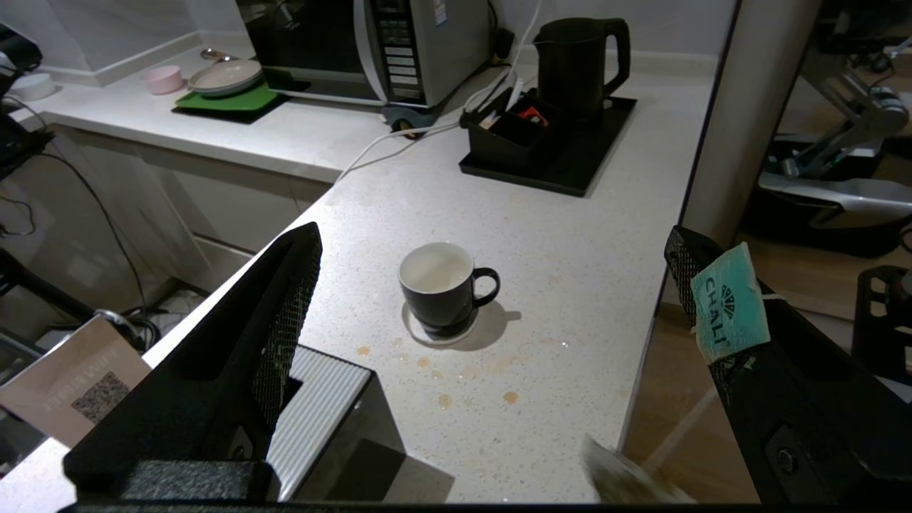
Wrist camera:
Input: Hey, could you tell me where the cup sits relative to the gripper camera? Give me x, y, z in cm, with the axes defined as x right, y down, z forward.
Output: (-1.9, 1.2, 56.1)
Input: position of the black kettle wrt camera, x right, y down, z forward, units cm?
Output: (20.7, -39.6, 81.2)
